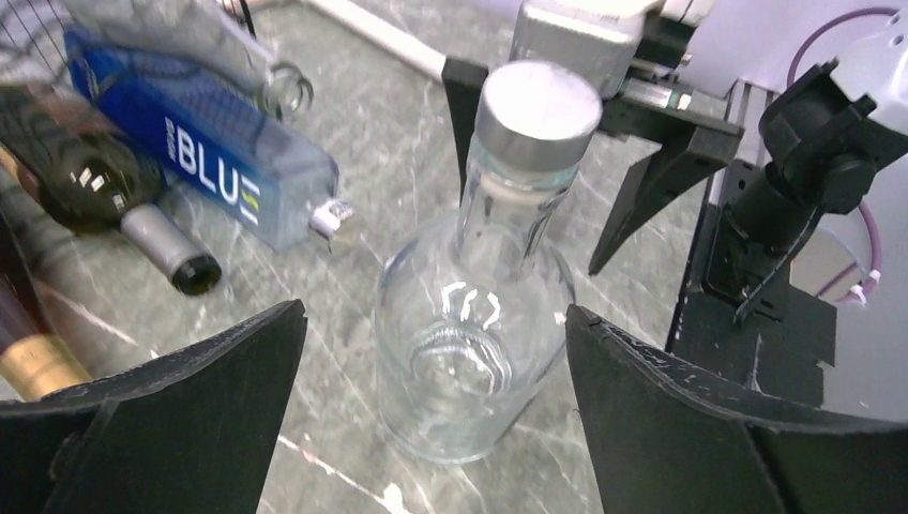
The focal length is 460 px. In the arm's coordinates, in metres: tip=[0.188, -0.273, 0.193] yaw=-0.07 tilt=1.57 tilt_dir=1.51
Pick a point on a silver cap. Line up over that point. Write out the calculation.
Silver cap: pixel (540, 104)
Spot straight below the gripper: (423, 382)
Error right in the image ≈ 0.022 m
Error up in the image ≈ 0.029 m
Image right, in the arm's axes = (cos(yaw), sin(yaw)) = (cos(-0.07), sin(-0.07)) = (0.998, -0.070)
Image up, in the arm's axes = (-sin(yaw), cos(yaw)) = (0.070, 0.998)
Move = error right × image right + error up × image up = 0.022 × (0.998, -0.070) + 0.029 × (0.070, 0.998) = (0.024, 0.027) m
Goal = tip + move = (0.188, -0.273) + (0.024, 0.027) = (0.212, -0.246) m
Length of the move = √(0.024² + 0.027²) = 0.036 m
Lined up to begin with (within 0.02 m)? 0.036 ≥ 0.02, so no
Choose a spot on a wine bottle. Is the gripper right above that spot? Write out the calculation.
Wine bottle: pixel (77, 165)
Spot straight below the gripper: (423, 382)
Error right in the image ≈ -0.235 m
Error up in the image ≈ 0.155 m
Image right, in the arm's axes = (cos(yaw), sin(yaw)) = (cos(-0.07), sin(-0.07)) = (0.998, -0.070)
Image up, in the arm's axes = (-sin(yaw), cos(yaw)) = (0.070, 0.998)
Move = error right × image right + error up × image up = -0.235 × (0.998, -0.070) + 0.155 × (0.070, 0.998) = (-0.224, 0.171) m
Goal = tip + move = (0.188, -0.273) + (-0.224, 0.171) = (-0.036, -0.102) m
Length of the move = √((-0.224)² + 0.171²) = 0.282 m
Lined up (within 0.02 m)? 0.282 ≥ 0.02, so no
